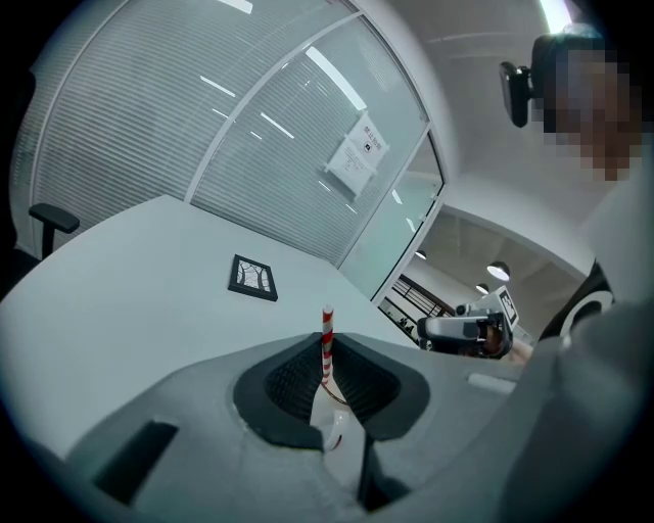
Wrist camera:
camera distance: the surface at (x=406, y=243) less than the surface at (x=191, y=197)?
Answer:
no
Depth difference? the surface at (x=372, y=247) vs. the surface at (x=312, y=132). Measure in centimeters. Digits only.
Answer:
87.1
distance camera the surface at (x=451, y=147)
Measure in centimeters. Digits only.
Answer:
131.9
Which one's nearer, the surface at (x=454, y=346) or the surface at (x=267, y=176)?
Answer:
surface at (x=454, y=346)
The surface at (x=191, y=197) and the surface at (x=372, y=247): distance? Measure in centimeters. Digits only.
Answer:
149.0
